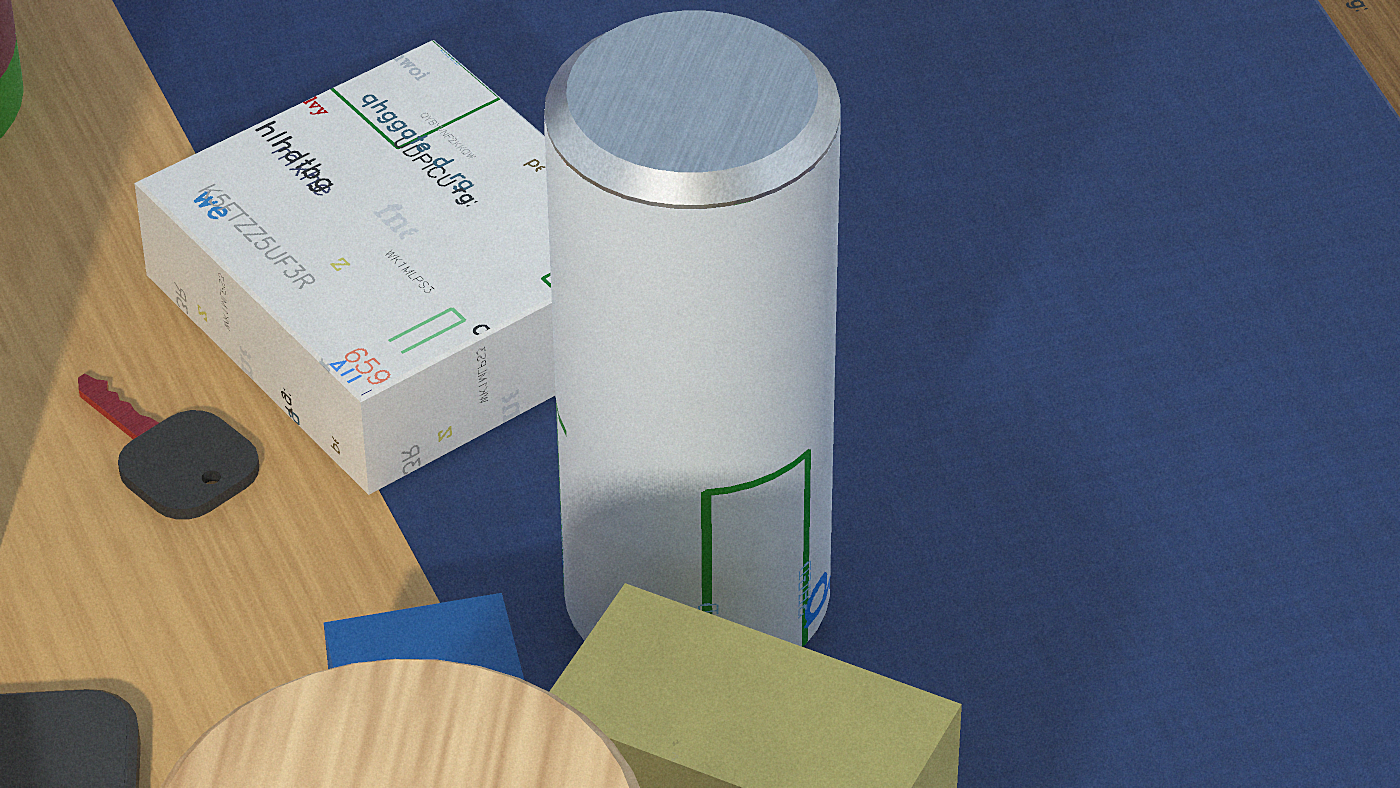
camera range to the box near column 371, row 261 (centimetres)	87.1
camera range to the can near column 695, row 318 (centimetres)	74.9
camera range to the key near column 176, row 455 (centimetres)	86.6
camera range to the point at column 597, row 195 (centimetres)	73.7
